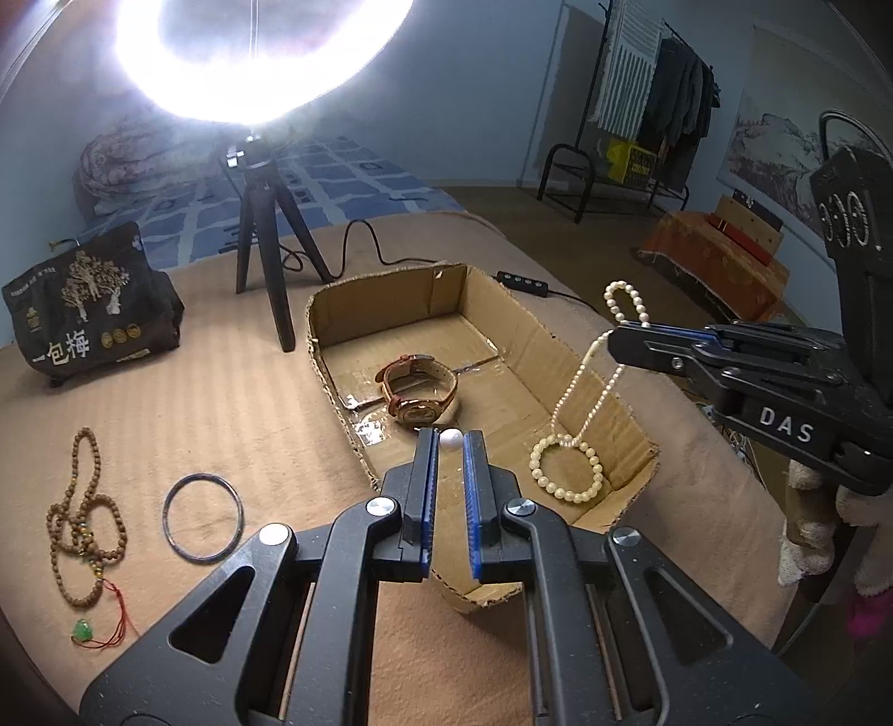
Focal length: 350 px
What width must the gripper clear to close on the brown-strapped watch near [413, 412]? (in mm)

Maybe 58 millimetres.

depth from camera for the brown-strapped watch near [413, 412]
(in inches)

Depth: 9.8 inches.

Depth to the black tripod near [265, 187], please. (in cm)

25.0 centimetres.

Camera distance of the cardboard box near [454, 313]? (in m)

Around 0.365 metres.

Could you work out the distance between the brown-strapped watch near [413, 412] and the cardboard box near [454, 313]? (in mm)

Straight line: 147 millimetres.

